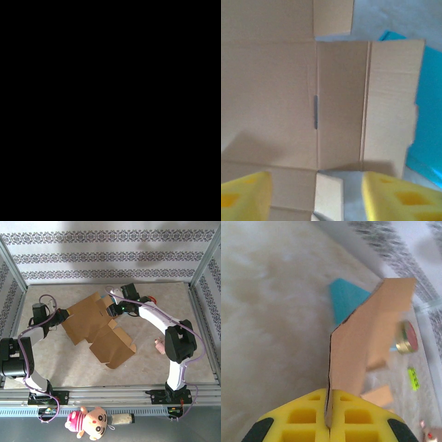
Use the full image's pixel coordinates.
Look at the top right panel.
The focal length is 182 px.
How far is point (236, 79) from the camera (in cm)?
20.9
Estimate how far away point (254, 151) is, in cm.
23.3
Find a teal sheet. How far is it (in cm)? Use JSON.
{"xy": [440, 133], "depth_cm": 19.0}
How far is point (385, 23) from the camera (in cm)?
28.0
